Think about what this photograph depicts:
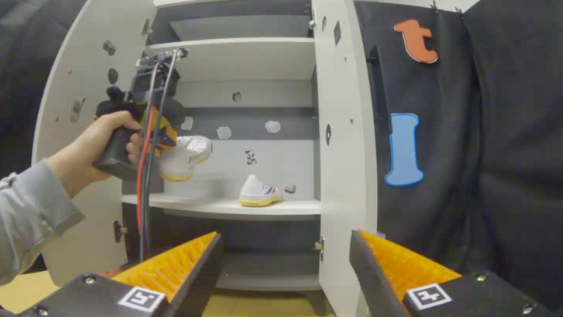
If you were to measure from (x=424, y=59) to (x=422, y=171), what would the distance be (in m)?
0.56

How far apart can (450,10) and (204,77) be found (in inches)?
57.16

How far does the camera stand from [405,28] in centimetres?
91.6

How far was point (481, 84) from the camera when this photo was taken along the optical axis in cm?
83.6

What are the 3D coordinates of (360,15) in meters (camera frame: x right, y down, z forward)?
(0.380, -0.760, 0.956)

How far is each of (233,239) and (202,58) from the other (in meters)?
0.62

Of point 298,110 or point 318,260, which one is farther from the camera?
point 298,110

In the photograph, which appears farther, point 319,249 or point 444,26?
point 444,26

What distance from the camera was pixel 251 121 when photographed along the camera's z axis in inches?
32.13

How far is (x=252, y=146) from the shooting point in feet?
2.65

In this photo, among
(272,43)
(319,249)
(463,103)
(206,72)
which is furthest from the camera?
(463,103)

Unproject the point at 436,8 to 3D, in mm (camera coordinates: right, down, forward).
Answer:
(843, -887, 911)

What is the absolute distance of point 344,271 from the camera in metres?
0.32

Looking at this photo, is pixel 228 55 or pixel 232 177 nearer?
pixel 228 55

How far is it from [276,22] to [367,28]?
508 millimetres

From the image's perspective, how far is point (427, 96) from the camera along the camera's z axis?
890mm

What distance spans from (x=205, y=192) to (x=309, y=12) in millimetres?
733

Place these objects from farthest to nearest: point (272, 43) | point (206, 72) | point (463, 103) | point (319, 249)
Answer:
point (463, 103)
point (206, 72)
point (272, 43)
point (319, 249)

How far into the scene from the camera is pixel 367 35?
0.94m

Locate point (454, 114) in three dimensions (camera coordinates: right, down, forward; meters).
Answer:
(0.741, -0.194, 0.867)

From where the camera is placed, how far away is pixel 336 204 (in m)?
0.38

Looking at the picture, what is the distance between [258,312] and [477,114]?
1.20 meters

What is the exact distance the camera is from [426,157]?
882mm
